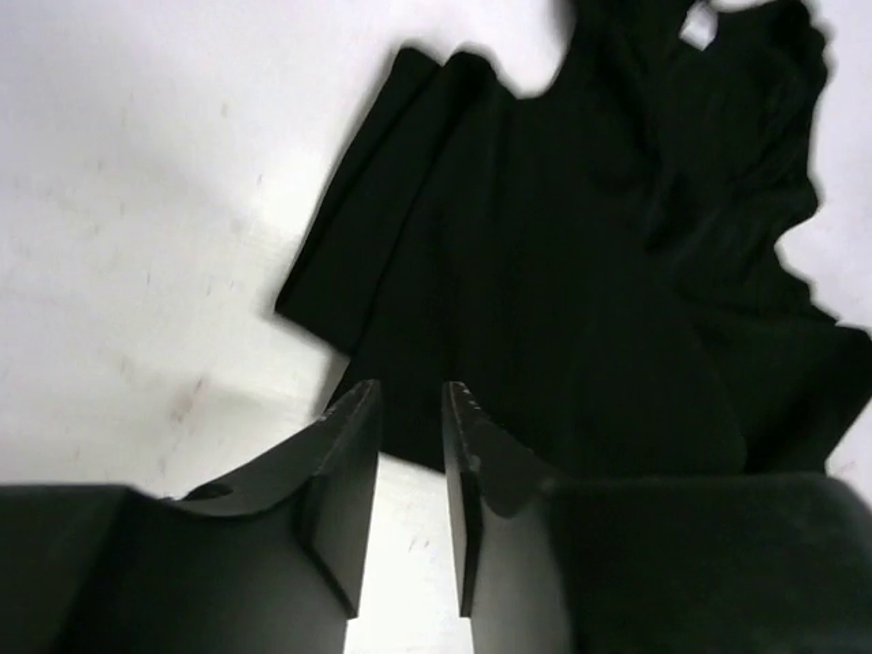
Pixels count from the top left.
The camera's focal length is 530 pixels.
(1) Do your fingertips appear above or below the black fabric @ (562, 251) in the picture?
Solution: Below
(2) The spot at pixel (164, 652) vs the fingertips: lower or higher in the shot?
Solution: Lower
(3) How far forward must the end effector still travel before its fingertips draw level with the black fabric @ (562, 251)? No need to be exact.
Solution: 12 cm
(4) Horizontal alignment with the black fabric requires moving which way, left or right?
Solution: Right
